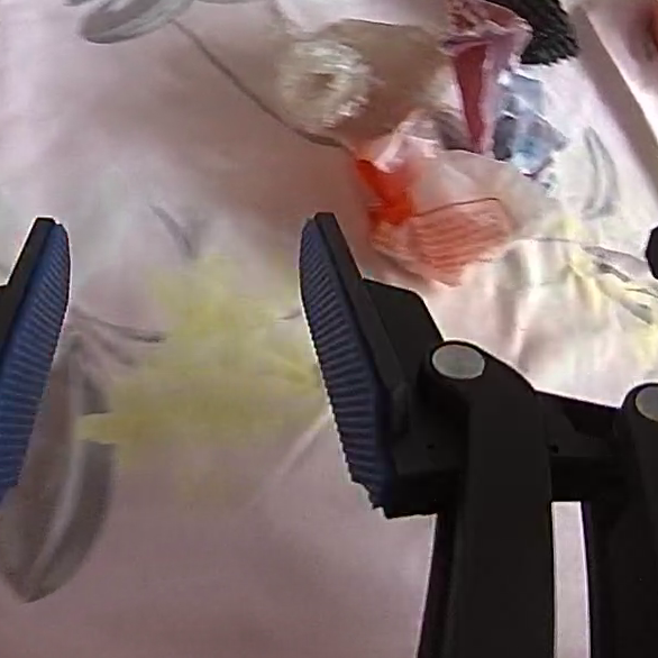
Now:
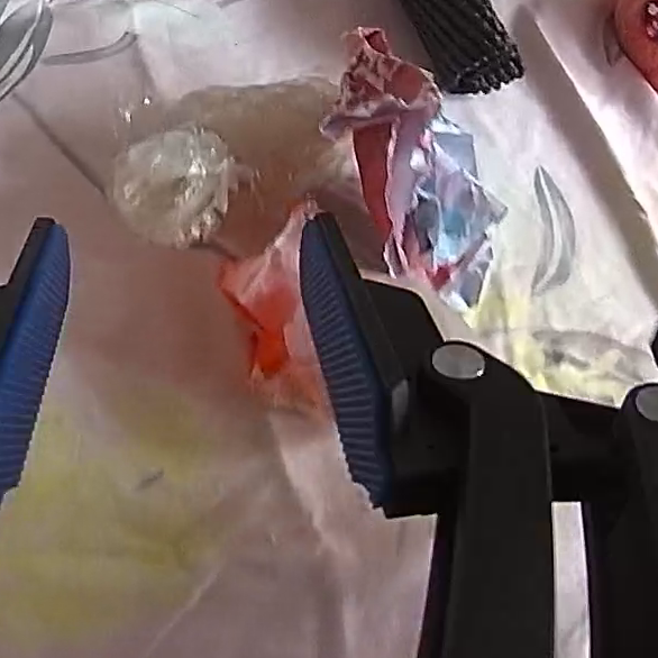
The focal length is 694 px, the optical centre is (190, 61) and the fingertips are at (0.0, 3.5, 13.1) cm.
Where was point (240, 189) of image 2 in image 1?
[371, 94]
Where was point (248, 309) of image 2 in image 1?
[379, 176]
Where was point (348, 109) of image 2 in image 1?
[458, 33]
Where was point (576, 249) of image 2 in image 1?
[618, 193]
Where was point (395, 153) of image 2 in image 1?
[489, 71]
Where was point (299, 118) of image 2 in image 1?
[413, 48]
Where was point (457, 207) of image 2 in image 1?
[528, 134]
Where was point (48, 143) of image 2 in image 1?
[205, 58]
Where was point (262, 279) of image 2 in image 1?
[392, 152]
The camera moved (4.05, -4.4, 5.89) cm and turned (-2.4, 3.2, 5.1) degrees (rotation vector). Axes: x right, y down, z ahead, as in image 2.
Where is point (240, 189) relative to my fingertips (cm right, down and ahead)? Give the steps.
Match in image 1: (371, 94)
Lens distortion: small
Corrected for the turn = (371, 94) rotated by (2.4, -3.2, -5.1) degrees = (331, 50)
Disparity in y = 50 − 189 = -139 px
Pixels from centre = 50 − 61 = -11 px
Depth = (focal length × move down − pixels from centre × move ahead) ÷ disparity = (694 × (-4.4) − (-11) × 5.89) ÷ (-139) = (-3053.6 − (-64.79)) ÷ (-139) = -2988.81 ÷ (-139) = 21.5 cm
Right of the camera = (x − centre x) × depth ÷ focal length = (240 − 190) × 21.5 ÷ 694 = 1.5 cm
Down from the camera = (y − centre y) × depth ÷ focal length = (189 − 61) × 21.5 ÷ 694 = 4.0 cm
From the fingertips = (right, down, depth) − fingertips = (1.5, 4.0, 21.5) − (0.0, 3.5, 13.1) = (1.5, 0.5, 8.4) cm
If I closed now, would that point be between the fingertips? no
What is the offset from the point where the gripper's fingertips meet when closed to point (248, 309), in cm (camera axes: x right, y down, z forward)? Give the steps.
Match in image 1: (379, 176)
Lens distortion: small
Corrected for the turn = (379, 176) rotated by (2.4, -3.2, -5.1) degrees = (345, 130)
Disparity in y = 130 − 309 = -179 px
Pixels from centre = 130 − 61 = 69 px
Depth = (focal length × move down − pixels from centre × move ahead) ÷ disparity = (694 × (-4.4) − 69 × 5.89) ÷ (-179) = (-3053.6 − 406.41) ÷ (-179) = -3460.01 ÷ (-179) = 19.3 cm
Right of the camera ≈ 1.7 cm
Down from the camera ≈ 7.2 cm
From the fingertips = (right, down, depth) − fingertips = (1.7, 7.2, 19.3) − (0.0, 3.5, 13.1) = (1.7, 3.7, 6.2) cm
If I closed now, would that point be between the fingertips? no
